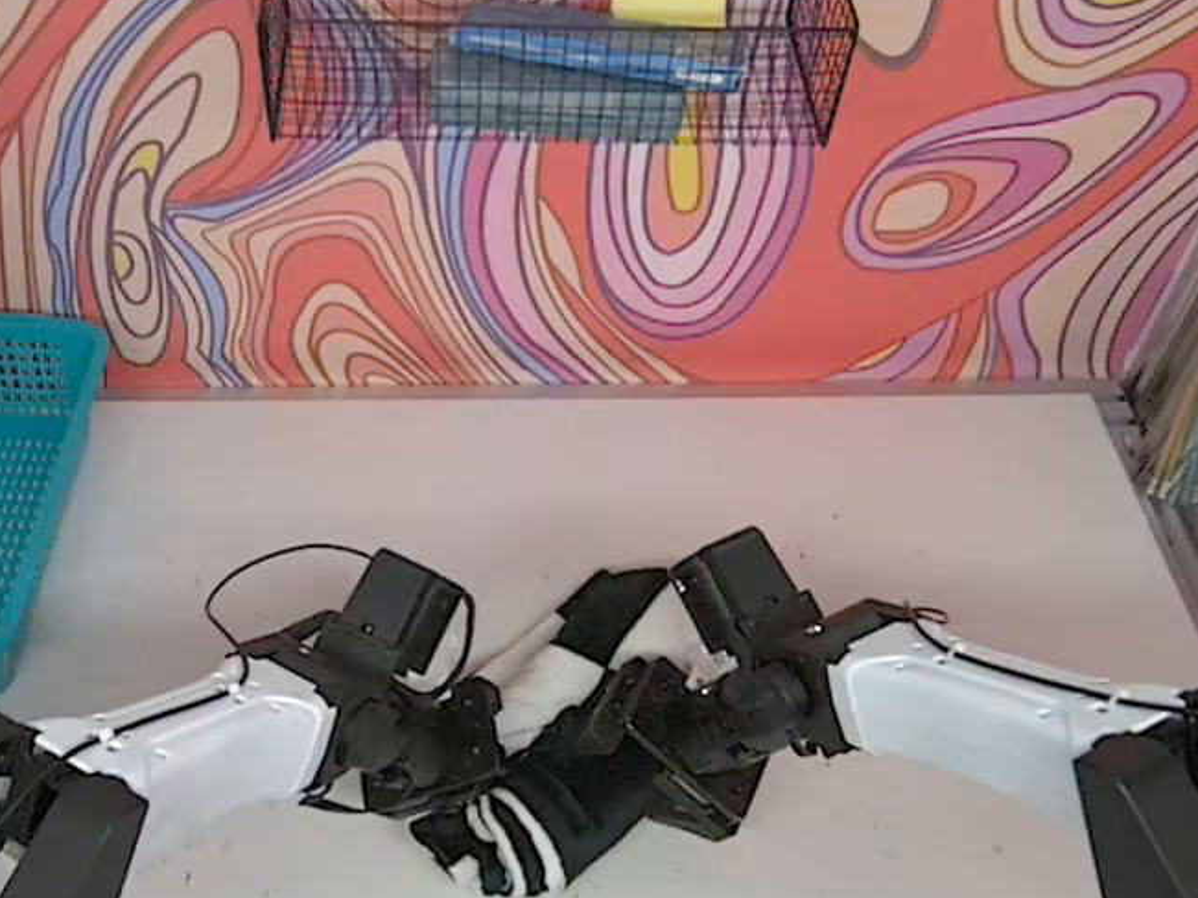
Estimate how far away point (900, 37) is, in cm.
101.2
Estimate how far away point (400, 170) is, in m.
1.10
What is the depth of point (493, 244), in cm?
115.8
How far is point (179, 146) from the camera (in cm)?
107.5
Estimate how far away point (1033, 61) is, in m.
1.03
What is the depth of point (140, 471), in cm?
122.1
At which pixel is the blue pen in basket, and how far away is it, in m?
(552, 48), 0.894 m
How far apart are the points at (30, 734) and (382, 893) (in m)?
0.43
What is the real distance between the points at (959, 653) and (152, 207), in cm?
74.9
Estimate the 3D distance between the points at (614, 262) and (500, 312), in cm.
11.1
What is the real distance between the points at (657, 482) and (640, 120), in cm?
44.9
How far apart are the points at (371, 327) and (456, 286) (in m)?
0.09
